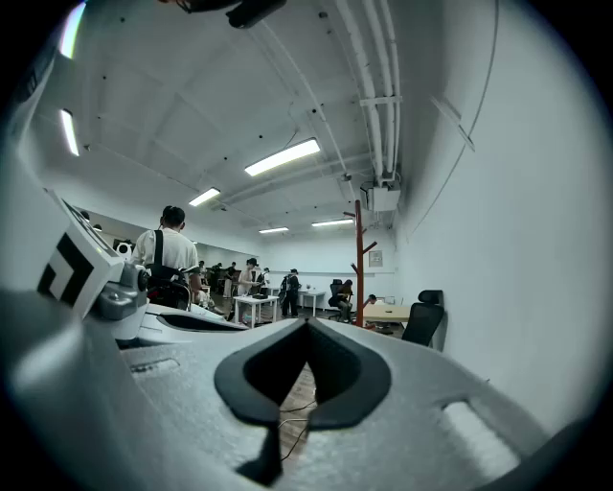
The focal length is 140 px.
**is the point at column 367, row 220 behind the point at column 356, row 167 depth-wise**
yes

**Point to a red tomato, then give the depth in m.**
not in view

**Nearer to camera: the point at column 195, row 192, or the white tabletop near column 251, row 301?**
the white tabletop near column 251, row 301

